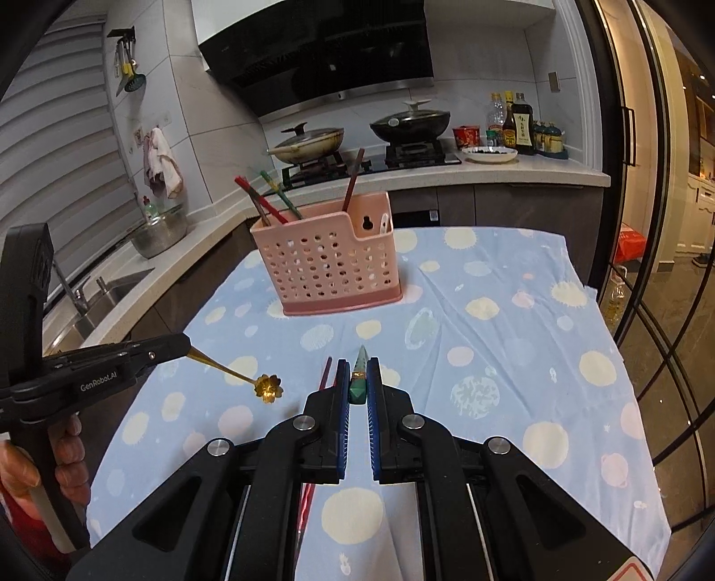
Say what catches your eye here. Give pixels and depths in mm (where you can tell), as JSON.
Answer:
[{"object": "gold flower-bowled spoon", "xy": [267, 388]}, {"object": "blue cloth", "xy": [514, 358], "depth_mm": 269}, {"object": "sink", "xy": [102, 300]}]

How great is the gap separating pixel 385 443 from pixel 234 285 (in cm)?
55.1

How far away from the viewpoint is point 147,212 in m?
0.916

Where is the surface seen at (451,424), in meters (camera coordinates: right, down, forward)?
(0.085, 0.115, 0.230)

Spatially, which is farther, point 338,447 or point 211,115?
point 211,115

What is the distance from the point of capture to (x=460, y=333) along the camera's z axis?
1.046 ft

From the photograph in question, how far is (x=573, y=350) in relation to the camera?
0.250m

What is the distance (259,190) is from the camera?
1157 millimetres

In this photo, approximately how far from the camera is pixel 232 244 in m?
0.871

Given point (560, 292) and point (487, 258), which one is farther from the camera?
point (487, 258)

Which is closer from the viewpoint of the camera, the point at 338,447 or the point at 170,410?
the point at 338,447

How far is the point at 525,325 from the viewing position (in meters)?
0.300

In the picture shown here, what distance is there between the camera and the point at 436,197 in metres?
0.794

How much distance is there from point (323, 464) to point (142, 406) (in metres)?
0.427

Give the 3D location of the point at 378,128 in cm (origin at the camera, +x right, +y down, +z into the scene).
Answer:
(7.0, -64.0, 88.4)

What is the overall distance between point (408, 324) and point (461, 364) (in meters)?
0.093

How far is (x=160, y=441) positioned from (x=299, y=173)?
1.103 m

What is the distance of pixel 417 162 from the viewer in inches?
34.11
